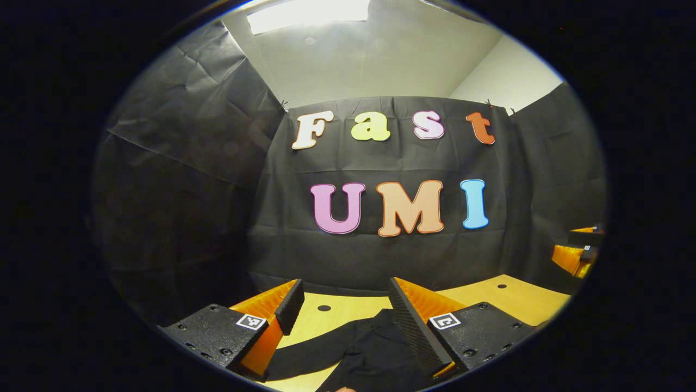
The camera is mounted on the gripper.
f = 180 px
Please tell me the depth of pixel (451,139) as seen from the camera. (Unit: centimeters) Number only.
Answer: 79.8
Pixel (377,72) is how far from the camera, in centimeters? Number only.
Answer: 170.1
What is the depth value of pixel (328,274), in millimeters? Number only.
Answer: 808
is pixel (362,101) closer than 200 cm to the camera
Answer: yes
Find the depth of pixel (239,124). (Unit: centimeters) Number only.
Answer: 63.9
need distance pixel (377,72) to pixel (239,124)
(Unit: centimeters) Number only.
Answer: 207.1
